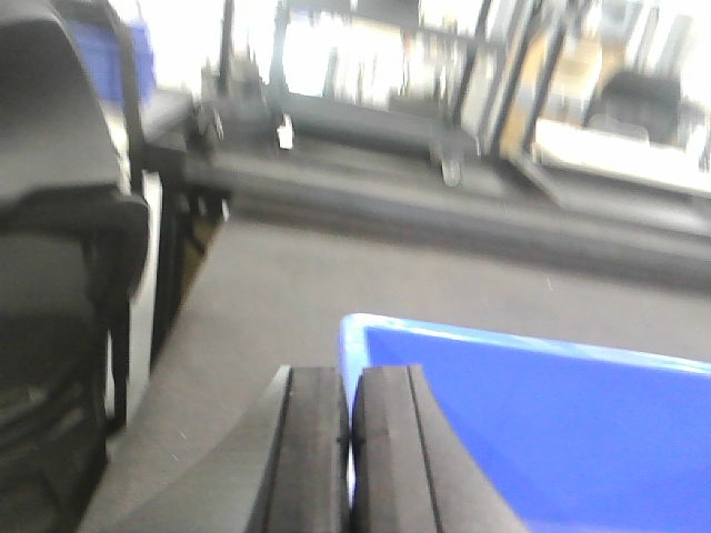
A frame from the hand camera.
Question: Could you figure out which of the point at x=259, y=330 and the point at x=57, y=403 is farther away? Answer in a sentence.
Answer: From the camera's viewpoint, the farther of the point at x=259, y=330 and the point at x=57, y=403 is the point at x=57, y=403.

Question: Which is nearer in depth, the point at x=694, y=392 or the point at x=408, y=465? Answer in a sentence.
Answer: Between the point at x=694, y=392 and the point at x=408, y=465, the one closer to the camera is the point at x=408, y=465.

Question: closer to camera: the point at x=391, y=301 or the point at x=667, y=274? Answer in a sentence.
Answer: Out of the point at x=391, y=301 and the point at x=667, y=274, closest to the camera is the point at x=391, y=301.

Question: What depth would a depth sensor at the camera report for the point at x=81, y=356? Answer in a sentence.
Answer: Looking through the camera, the point at x=81, y=356 is about 75.3 cm away.

